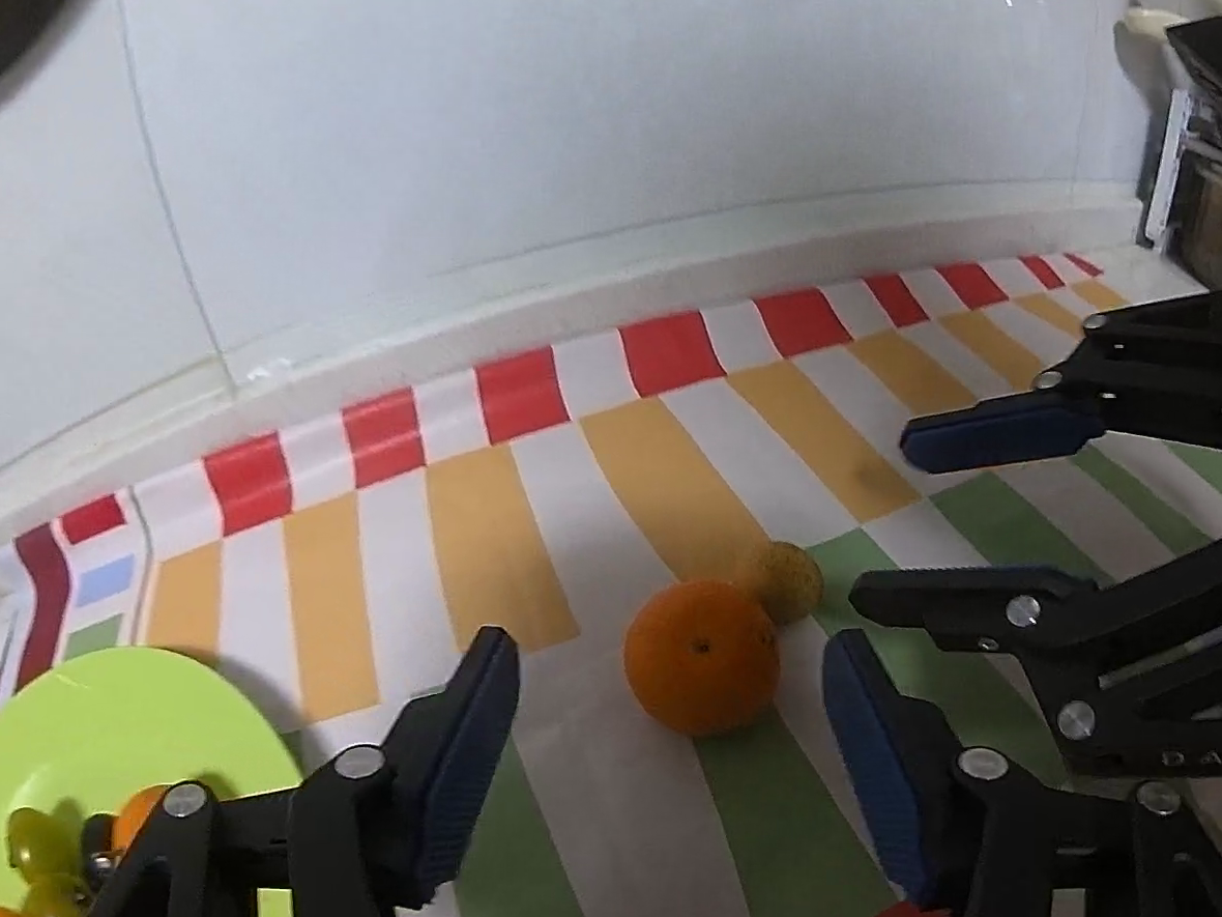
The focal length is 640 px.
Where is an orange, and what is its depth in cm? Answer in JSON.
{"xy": [703, 660], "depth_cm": 14.9}
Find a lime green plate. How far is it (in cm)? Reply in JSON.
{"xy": [185, 731], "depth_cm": 14.5}
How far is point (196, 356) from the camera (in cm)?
22.5
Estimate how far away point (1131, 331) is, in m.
0.14
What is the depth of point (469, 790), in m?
0.09
